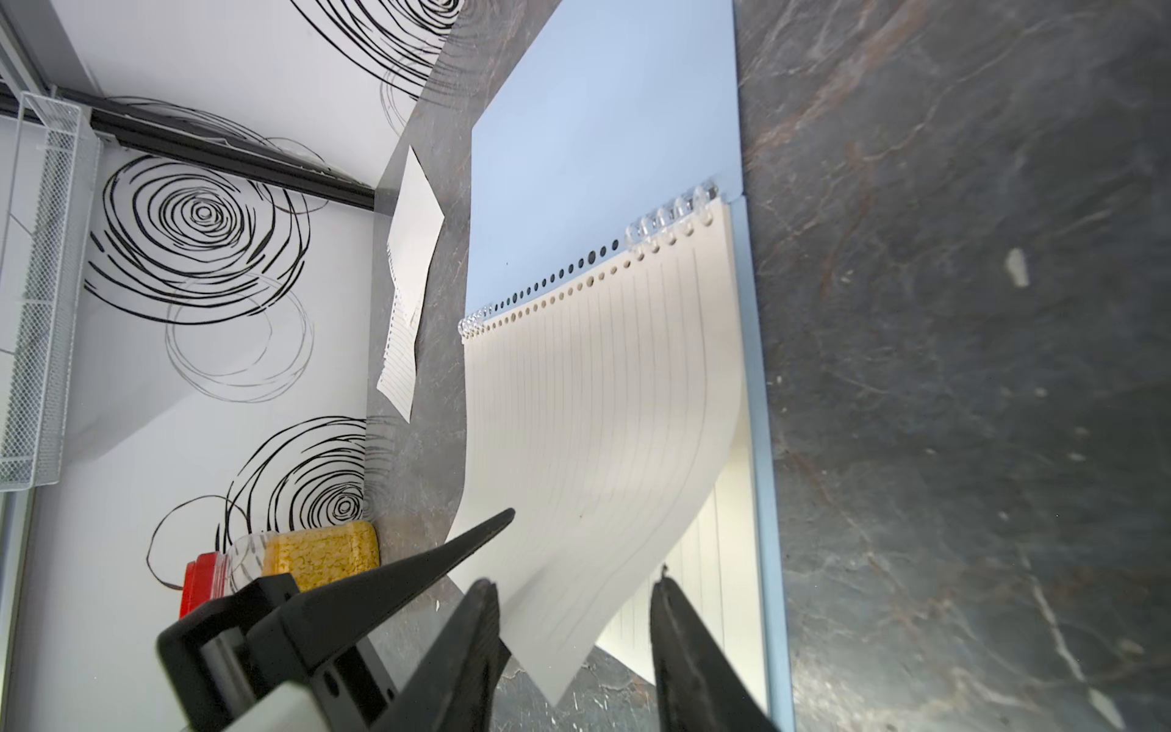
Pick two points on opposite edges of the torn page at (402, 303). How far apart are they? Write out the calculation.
True size ≈ 28.0 cm
Edges: (387, 397), (424, 174)
Apparent size = √((424 - 387)² + (397 - 174)²) = 226 px
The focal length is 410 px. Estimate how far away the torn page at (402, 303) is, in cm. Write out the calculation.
Depth = focal length · true size / apparent size = 410 · 28.0 / 226 = 50.8 cm
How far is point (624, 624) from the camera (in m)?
0.193
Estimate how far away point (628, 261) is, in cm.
20.4
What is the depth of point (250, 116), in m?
0.647
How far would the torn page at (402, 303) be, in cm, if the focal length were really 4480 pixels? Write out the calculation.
Depth = focal length · true size / apparent size = 4480 · 28.0 / 226 = 555.0 cm
